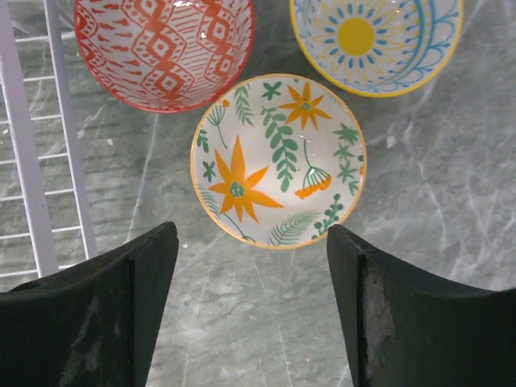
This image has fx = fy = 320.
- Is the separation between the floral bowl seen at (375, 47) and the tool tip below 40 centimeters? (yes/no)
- Yes.
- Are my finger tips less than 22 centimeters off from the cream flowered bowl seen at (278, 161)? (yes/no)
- Yes.
